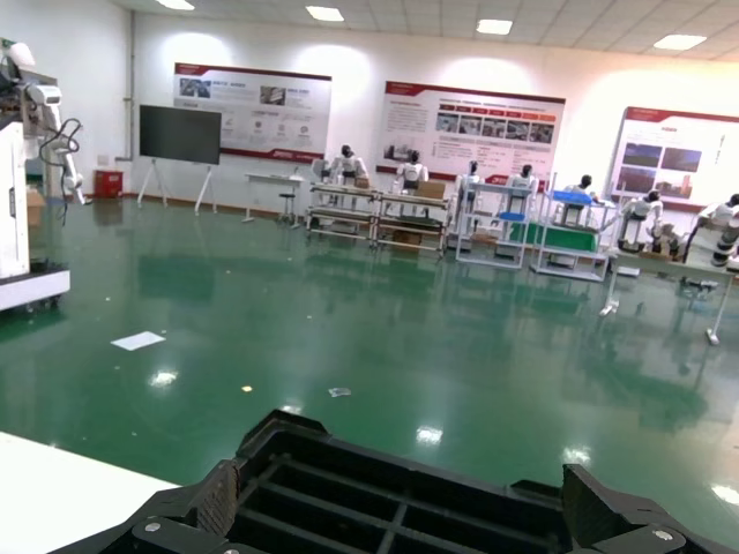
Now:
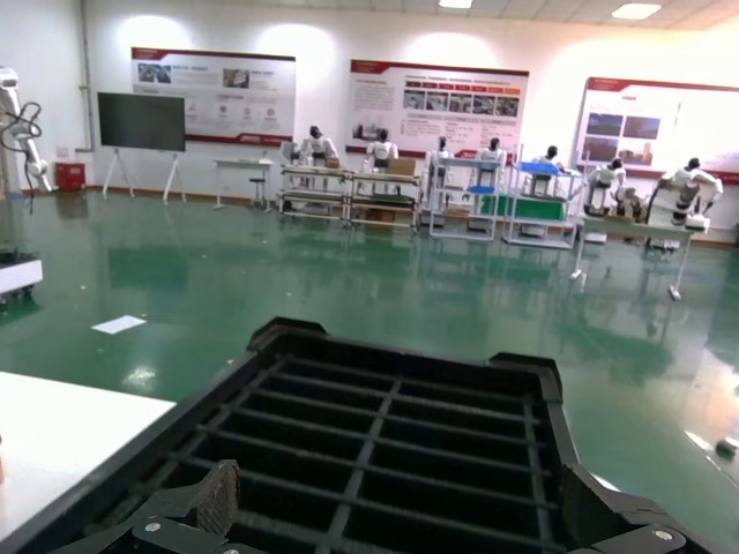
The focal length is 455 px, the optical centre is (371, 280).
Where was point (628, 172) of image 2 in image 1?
[665, 205]
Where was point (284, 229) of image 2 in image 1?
[310, 245]
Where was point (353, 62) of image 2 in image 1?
[389, 84]
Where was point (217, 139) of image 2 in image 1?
[251, 153]
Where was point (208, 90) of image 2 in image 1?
[245, 106]
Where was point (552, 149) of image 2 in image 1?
[586, 178]
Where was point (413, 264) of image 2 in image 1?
[438, 288]
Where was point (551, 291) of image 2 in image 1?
[578, 324]
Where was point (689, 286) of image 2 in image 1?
[727, 328]
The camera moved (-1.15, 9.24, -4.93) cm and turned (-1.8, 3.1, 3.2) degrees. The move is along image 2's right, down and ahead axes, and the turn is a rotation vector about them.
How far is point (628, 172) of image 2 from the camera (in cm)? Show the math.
In image 1: (665, 205)
Lens distortion: small
Corrected for the turn = (665, 205) rotated by (1.8, -3.1, -3.2) degrees = (628, 178)
Shift in y = 178 − 172 = 6 px, too small to triangulate
Estimated depth ≈ 613.9 cm
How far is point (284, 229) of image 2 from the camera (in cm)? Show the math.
In image 1: (310, 245)
Lens distortion: small
Corrected for the turn = (310, 245) rotated by (1.8, -3.1, -3.2) degrees = (282, 234)
Shift in y = 234 − 229 = 5 px, too small to triangulate
Estimated depth ≈ 567.6 cm
